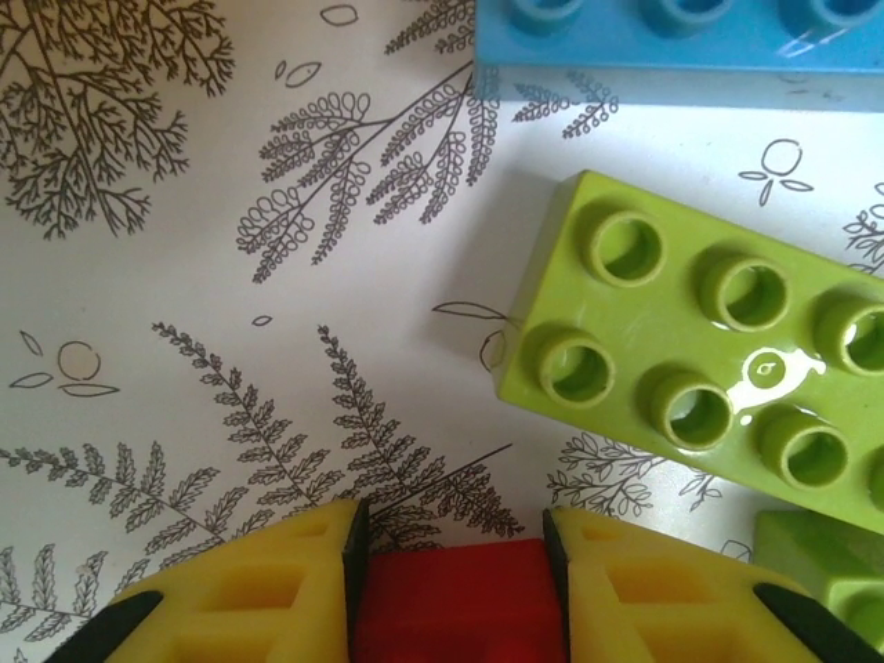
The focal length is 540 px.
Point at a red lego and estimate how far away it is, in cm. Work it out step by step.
Pixel: (456, 615)
Edge pixels: (362, 600), (558, 600)
Apparent size = 558 - 362 = 196 px
Physical size ~ 3.0 cm
Distance = focal length * physical size / apparent size = 540 * 3.0 / 196 = 8.3 cm
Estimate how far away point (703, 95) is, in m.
0.07
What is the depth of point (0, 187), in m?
0.09
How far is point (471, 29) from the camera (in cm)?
8.1
